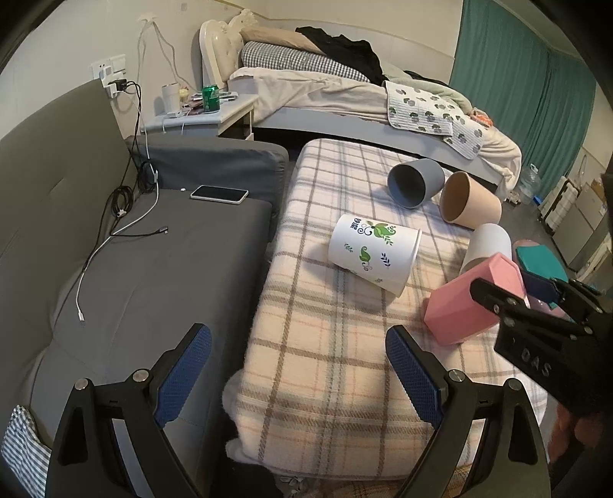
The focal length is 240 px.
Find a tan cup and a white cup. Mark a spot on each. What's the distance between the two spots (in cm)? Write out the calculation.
Tan cup: at (467, 204), depth ≈ 27.2 cm
White cup: at (379, 251), depth ≈ 19.9 cm
Gap in the image plane ≈ 19.1 cm
Depth gap = 27.2 − 19.9 = 7.3 cm
Straight-line distance = √(gap in the image plane² + depth gap²) = √(19.1² + 7.3²) = 20.4 cm
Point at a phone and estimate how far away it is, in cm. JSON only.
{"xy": [205, 192], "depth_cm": 63.7}
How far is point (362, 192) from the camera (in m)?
0.35
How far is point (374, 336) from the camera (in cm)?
20.0
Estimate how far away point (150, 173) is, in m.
0.61
